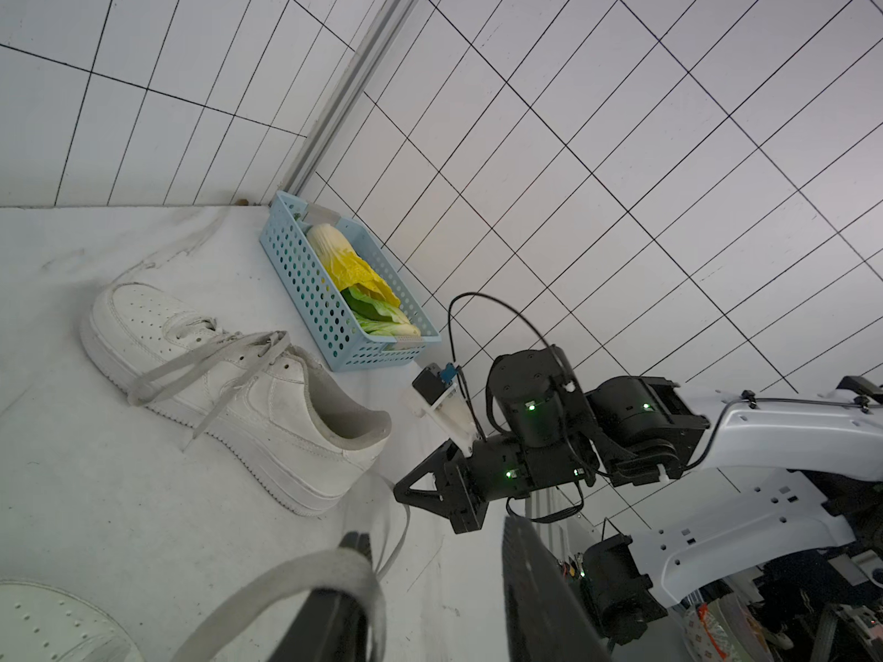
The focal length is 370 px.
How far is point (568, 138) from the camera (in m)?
0.57
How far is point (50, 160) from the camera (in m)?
0.37
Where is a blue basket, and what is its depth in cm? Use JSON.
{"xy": [355, 350], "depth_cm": 48.6}
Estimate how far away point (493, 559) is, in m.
0.51
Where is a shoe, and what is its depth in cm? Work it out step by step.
Pixel: (248, 389)
Endpoints: (99, 295), (363, 471)
Size in pixels = √((363 - 99)² + (471 - 295)²) = 317 px
Actual size ≈ 26.1 cm
Distance from the camera = focal length × actual size / size in pixels = 370 × 26.1 / 317 = 30.5 cm
